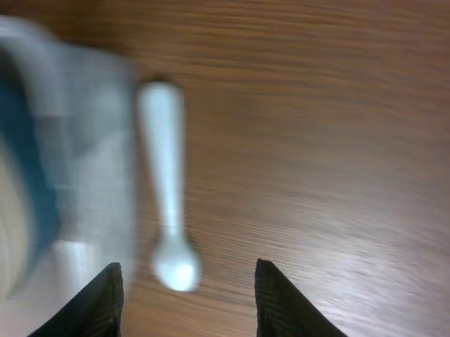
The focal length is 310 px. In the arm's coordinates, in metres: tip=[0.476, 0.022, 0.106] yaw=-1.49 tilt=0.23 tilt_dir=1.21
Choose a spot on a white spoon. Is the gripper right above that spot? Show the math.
White spoon: at (176, 263)
Going straight down, the gripper lands at: (217, 165)
Error right in the picture ≈ -0.028 m
Error up in the picture ≈ -0.082 m
Picture right, in the arm's axes = (cos(yaw), sin(yaw)) = (cos(-1.49), sin(-1.49)) = (0.081, -0.997)
Picture up, in the arm's axes = (-sin(yaw), cos(yaw)) = (0.997, 0.081)
Move = error right * picture right + error up * picture up = -0.028 * (0.081, -0.997) + (-0.082) * (0.997, 0.081) = (-0.084, 0.021) m
Goal = tip + move = (0.476, 0.022) + (-0.084, 0.021) = (0.392, 0.043) m
Distance to move = sqrt((-0.084)^2 + 0.021^2) = 0.087 m
Lined up (within 0.02 m)? 0.087 >= 0.02, so no
